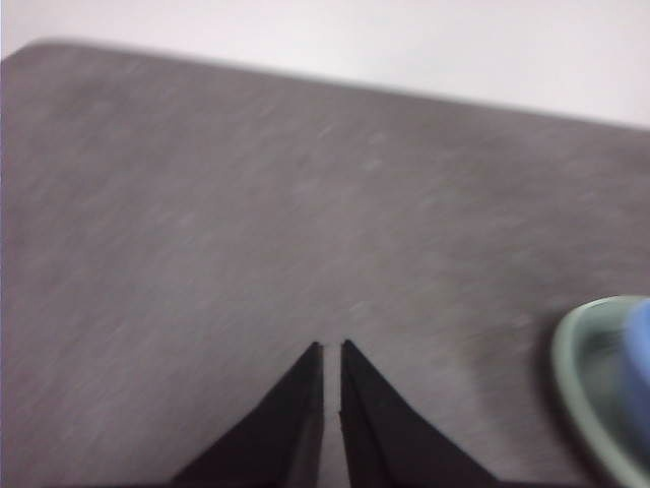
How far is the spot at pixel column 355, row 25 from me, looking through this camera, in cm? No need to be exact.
~66 centimetres.

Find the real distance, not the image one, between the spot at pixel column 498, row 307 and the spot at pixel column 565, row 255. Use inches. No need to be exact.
~5 inches.

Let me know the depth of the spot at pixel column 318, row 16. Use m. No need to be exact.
~0.65 metres.

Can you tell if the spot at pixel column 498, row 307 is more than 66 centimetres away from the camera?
No.

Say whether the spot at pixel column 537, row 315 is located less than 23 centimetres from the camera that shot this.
No.

